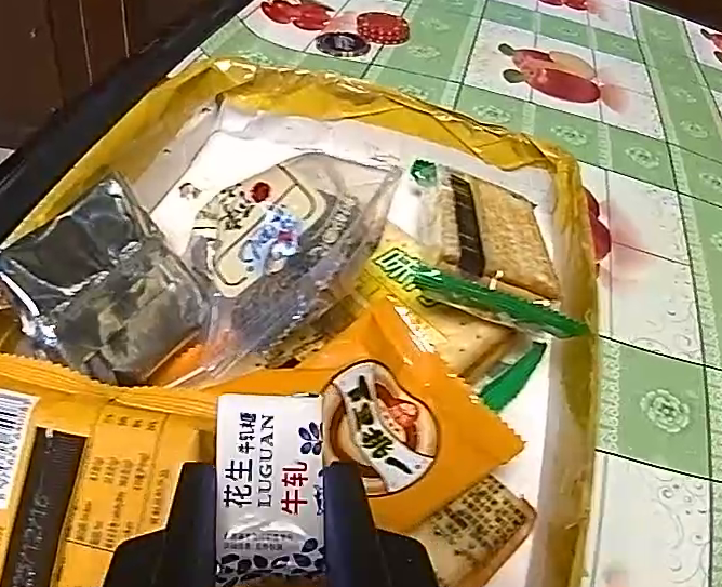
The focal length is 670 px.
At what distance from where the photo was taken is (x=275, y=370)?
184 mm

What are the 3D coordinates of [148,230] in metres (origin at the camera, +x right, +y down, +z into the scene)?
(-0.075, -0.023, 0.228)

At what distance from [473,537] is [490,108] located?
289mm

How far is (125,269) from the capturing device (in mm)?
209

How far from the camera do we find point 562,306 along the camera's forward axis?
24.3cm

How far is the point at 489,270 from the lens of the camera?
0.220 metres

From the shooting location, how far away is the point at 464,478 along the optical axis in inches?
7.14

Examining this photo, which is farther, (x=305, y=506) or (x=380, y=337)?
(x=380, y=337)

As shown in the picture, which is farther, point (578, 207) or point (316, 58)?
point (316, 58)

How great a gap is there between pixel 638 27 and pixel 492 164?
0.374 meters

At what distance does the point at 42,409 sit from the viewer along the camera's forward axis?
0.150m

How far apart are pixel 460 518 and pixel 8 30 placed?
1577 millimetres

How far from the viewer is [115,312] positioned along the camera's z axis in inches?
7.76

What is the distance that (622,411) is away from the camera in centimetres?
24.1

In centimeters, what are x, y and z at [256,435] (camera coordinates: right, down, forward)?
(-1.9, 2.6, 12.1)

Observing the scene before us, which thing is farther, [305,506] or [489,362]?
[489,362]

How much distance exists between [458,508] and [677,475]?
0.331 feet
